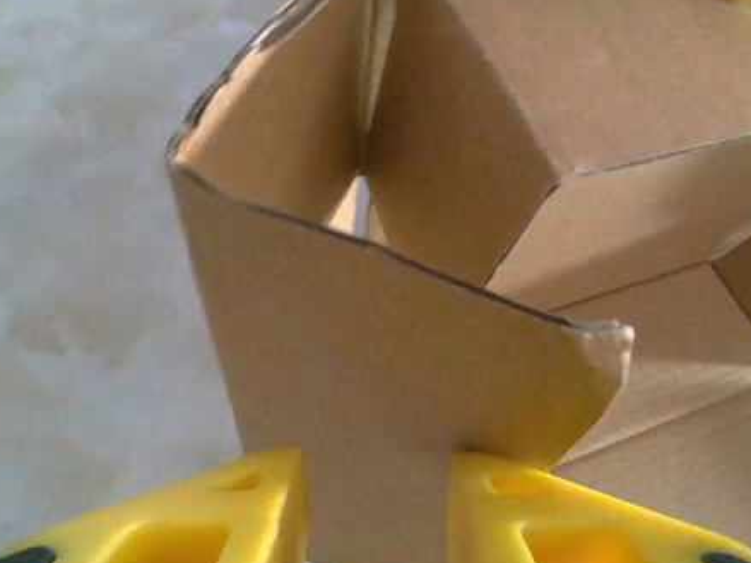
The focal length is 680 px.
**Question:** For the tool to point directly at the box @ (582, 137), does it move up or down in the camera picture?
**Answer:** up

